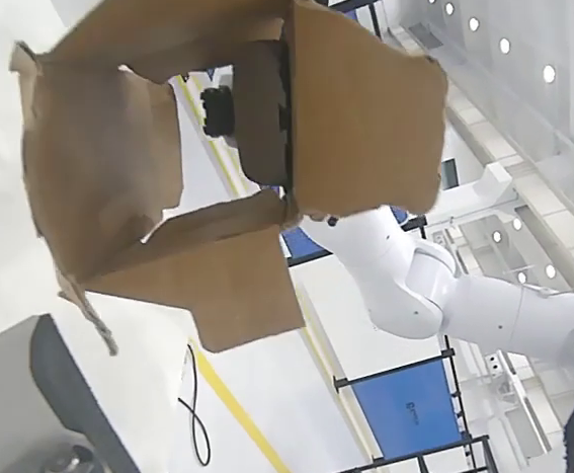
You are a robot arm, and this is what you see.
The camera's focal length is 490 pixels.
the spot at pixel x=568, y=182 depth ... 548.3 centimeters
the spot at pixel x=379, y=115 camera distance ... 13.6 centimeters
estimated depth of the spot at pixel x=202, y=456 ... 176.2 centimeters
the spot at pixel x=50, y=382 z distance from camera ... 9.2 centimeters
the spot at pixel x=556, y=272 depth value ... 549.6 centimeters
